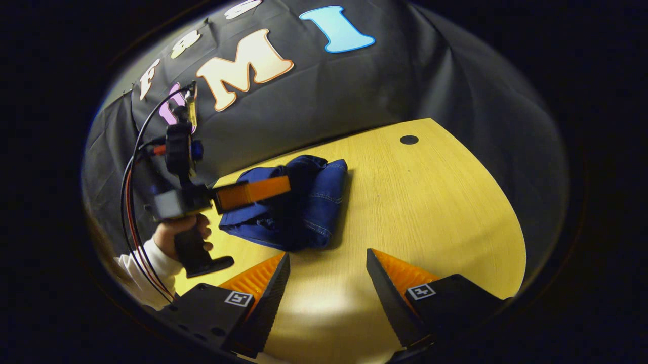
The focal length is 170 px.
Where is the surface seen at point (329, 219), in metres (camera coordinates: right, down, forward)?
(0.008, 0.065, 0.274)

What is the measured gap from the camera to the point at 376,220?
283 millimetres

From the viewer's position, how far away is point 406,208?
0.277 meters

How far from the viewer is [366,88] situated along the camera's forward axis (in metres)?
0.394

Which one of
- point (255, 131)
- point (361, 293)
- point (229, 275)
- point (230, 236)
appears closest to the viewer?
point (361, 293)

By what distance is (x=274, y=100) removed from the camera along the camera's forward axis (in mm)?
435

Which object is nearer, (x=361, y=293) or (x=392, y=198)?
(x=361, y=293)

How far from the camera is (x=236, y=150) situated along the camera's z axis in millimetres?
604

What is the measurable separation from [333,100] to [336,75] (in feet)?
0.315

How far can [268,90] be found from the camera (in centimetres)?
40.4

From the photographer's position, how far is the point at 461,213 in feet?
0.698

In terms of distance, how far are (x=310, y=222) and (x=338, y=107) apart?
1.317ft

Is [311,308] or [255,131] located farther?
[255,131]

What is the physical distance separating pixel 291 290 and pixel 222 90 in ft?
2.242

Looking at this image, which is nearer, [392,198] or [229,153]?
[392,198]

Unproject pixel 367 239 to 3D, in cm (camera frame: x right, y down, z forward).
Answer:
(7.5, 10.5, 26.0)

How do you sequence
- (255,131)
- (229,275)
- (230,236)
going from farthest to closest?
(255,131) → (230,236) → (229,275)

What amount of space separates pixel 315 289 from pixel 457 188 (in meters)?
0.348

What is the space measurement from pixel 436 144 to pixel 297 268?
50.1cm

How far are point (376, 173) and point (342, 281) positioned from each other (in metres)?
0.289

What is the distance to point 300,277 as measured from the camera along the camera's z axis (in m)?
0.243

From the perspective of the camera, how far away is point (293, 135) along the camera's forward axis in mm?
548

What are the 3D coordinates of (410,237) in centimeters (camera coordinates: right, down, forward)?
(14.2, 9.7, 23.0)
